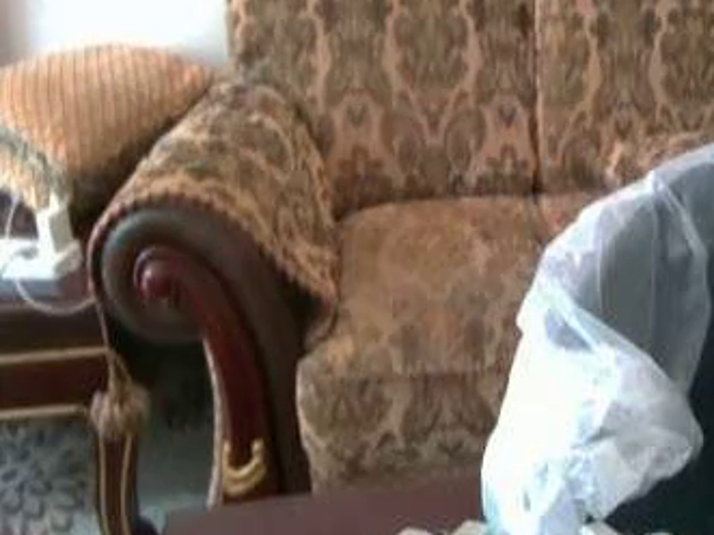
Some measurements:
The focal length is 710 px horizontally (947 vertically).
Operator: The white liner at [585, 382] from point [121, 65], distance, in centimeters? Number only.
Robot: 176.7
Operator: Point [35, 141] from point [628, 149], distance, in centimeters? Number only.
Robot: 129.7
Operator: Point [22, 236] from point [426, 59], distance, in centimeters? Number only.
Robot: 90.9
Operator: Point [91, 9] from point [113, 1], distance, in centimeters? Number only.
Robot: 6.1
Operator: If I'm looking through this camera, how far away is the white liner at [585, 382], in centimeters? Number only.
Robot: 17.4
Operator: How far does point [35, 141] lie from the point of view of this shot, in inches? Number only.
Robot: 63.5
